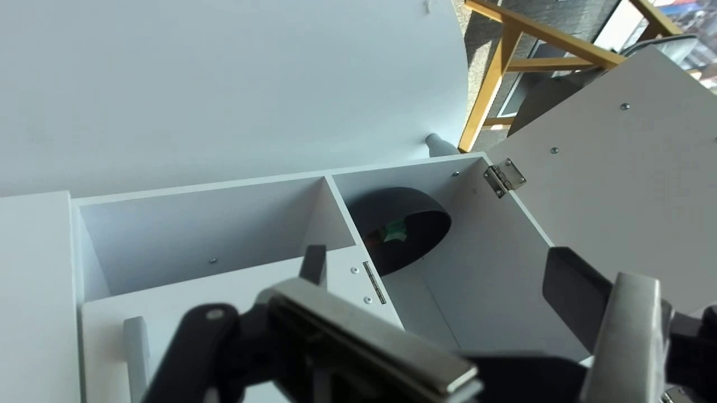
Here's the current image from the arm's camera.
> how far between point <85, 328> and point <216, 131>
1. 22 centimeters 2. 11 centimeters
1
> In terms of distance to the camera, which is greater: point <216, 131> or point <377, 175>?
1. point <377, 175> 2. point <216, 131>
1
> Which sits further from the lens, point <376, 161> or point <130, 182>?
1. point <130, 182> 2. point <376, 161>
2
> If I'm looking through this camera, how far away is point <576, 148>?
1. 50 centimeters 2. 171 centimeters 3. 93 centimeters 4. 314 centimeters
1
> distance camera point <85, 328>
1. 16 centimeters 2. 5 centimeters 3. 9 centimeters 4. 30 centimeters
4
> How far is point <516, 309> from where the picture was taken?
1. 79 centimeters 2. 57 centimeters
2
